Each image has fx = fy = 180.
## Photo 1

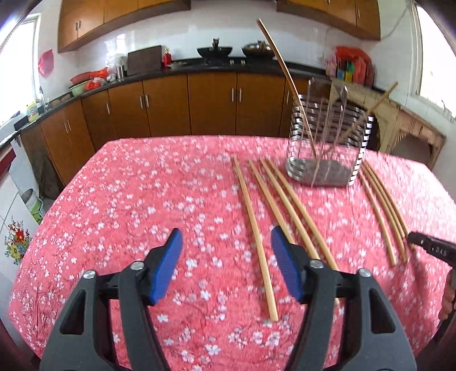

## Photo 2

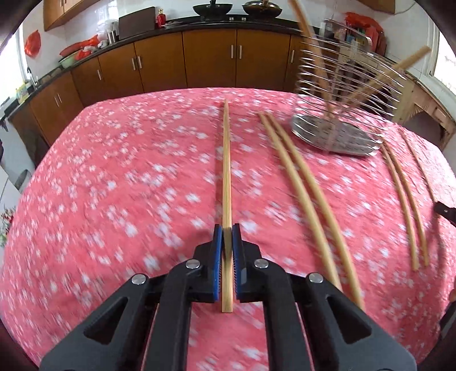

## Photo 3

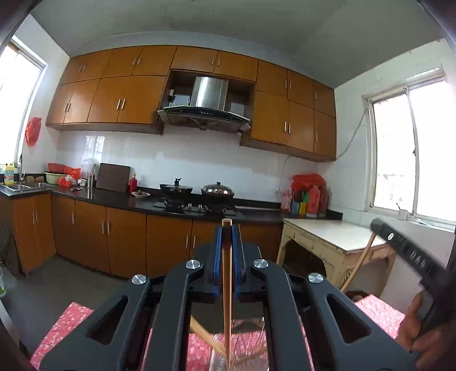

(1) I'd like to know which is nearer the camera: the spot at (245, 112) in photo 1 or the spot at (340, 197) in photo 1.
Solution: The spot at (340, 197) in photo 1.
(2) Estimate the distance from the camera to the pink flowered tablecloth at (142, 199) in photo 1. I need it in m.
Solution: 0.23 m.
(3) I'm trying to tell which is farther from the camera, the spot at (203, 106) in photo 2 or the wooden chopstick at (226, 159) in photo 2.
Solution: The spot at (203, 106) in photo 2.
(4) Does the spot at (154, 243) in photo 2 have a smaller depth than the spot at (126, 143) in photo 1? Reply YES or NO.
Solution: YES.
